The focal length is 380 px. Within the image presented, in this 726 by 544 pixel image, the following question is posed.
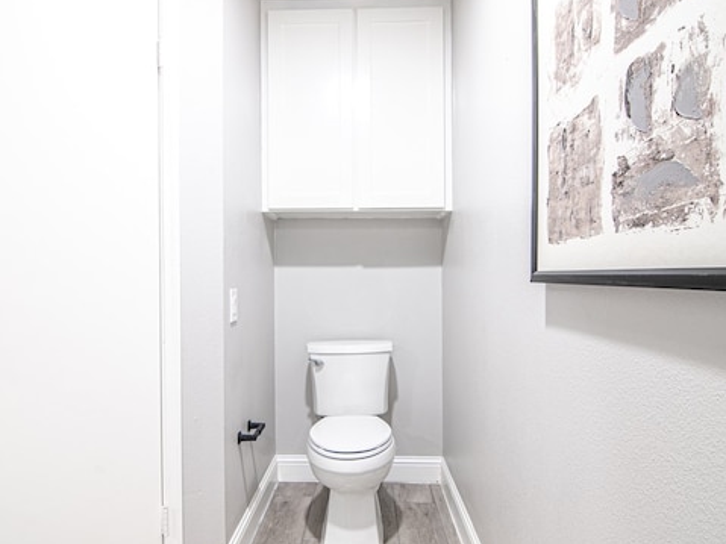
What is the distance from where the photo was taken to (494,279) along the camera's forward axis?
1.21m

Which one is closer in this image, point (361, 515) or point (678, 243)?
point (678, 243)

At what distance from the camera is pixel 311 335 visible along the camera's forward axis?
2.12 metres

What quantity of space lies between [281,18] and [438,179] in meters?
1.12

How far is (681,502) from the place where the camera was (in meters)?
0.50

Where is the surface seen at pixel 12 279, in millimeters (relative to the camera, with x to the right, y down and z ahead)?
(-928, 21, 977)

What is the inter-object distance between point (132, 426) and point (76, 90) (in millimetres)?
1011

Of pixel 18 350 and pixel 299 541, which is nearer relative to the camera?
pixel 18 350

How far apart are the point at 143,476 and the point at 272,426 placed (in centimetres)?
91

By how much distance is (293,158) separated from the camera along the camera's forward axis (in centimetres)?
192

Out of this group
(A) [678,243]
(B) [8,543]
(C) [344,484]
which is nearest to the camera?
(A) [678,243]

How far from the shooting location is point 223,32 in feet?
4.45

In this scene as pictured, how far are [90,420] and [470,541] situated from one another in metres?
1.35

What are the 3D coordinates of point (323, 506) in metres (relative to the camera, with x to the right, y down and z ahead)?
(-0.19, 1.14, 1.81)

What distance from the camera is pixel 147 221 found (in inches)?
46.9

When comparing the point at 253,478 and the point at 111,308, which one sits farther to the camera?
the point at 253,478

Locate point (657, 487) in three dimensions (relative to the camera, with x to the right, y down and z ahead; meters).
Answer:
(0.41, 0.30, 0.54)

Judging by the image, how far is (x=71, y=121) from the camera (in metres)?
1.06

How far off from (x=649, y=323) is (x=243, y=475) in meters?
1.52

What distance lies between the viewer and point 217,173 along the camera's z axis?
4.39 feet

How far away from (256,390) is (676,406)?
62.4 inches

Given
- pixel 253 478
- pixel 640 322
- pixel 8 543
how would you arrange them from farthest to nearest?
pixel 253 478
pixel 8 543
pixel 640 322

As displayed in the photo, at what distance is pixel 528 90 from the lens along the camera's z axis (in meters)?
0.97
